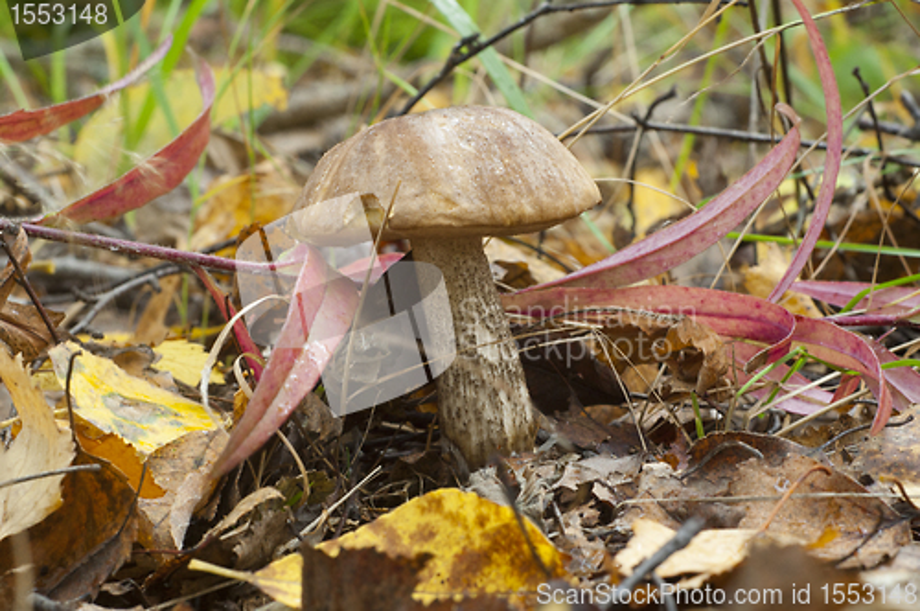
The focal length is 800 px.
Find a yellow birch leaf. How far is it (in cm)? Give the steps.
Location: (459, 545)
Edge pixels: (321, 543), (562, 562)
Size in the image = sqrt((562 - 321)**2 + (562 - 543)**2) = 242 px
Actual size ~ 5.4 cm
Distance = focal length * actual size / size in the image = 800 * 5.4 / 242 = 17.9 cm
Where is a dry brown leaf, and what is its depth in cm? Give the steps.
Location: (771, 481)
Edge pixels: (643, 470), (908, 529)
Size in the image = sqrt((908 - 643)**2 + (529 - 470)**2) = 271 px
Actual size ~ 6.8 cm
Distance = focal length * actual size / size in the image = 800 * 6.8 / 271 = 20.1 cm
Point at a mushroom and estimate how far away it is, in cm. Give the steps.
Location: (451, 229)
Edge pixels: (437, 111), (506, 453)
Size in the image = sqrt((506 - 437)**2 + (453 - 111)**2) = 349 px
Actual size ~ 9.8 cm
Distance = focal length * actual size / size in the image = 800 * 9.8 / 349 = 22.5 cm
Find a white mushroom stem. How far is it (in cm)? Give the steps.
Location: (479, 357)
Edge pixels: (453, 238), (499, 453)
Size in the image = sqrt((499 - 453)**2 + (453 - 238)**2) = 220 px
Actual size ~ 6.9 cm
Distance = focal length * actual size / size in the image = 800 * 6.9 / 220 = 25.1 cm
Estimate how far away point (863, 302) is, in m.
0.279
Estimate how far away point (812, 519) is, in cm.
19.3
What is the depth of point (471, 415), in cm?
24.7
